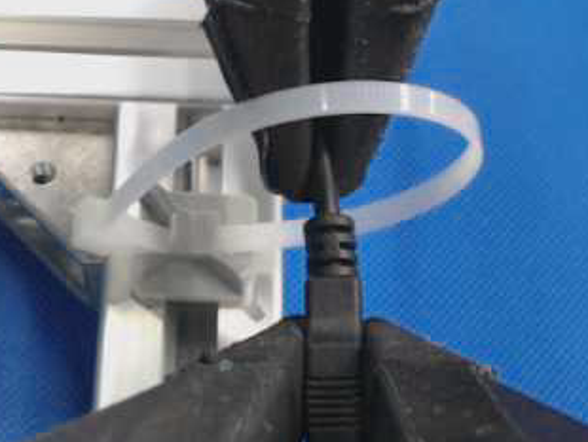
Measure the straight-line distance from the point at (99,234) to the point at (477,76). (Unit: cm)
It comes to 10.6 cm.
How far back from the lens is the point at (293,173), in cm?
Approximately 16.7 cm.
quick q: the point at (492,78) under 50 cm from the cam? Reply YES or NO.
YES
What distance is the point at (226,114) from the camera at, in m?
Its depth is about 0.158 m.
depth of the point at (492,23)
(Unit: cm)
Roughly 26.9 cm.
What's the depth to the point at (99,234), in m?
The camera is 0.187 m from the point at (99,234).
